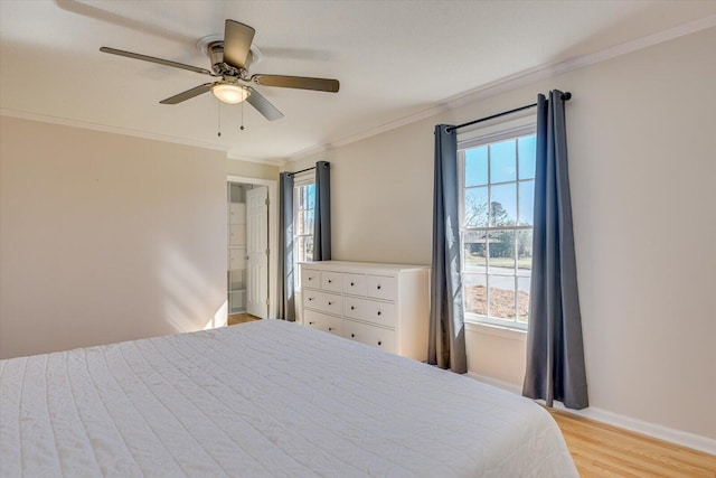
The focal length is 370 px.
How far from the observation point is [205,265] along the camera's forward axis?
459 centimetres

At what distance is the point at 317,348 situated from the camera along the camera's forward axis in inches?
73.0

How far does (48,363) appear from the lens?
1730 millimetres

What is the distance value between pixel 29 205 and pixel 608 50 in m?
4.99

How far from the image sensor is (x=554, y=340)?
2.54 m

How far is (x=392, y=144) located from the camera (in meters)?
3.91

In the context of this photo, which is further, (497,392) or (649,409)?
(649,409)

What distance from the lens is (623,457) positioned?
2.04 m

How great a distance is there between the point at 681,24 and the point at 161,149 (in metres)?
4.70

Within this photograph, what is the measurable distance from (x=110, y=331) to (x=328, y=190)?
9.52 ft

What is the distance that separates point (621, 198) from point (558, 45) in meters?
1.07

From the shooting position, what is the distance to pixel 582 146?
2547 mm

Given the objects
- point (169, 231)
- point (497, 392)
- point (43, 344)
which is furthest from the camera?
point (169, 231)

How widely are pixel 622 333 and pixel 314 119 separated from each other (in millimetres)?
3144

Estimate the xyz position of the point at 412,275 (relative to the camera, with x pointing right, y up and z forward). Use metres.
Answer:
(0.49, -0.33, 3.28)

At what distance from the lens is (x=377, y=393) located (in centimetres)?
131

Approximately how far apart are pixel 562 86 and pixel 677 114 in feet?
2.38

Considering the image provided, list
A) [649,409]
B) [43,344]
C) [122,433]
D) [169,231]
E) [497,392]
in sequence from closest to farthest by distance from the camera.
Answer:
[122,433]
[497,392]
[649,409]
[43,344]
[169,231]

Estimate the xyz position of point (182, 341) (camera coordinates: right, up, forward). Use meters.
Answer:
(-0.99, -0.58, 2.07)

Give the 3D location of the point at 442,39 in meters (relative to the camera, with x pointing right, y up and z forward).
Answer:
(0.52, 1.24, 2.27)

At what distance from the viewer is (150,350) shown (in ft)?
6.22

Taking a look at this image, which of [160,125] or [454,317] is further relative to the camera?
[160,125]

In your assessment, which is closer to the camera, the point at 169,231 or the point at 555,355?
the point at 555,355
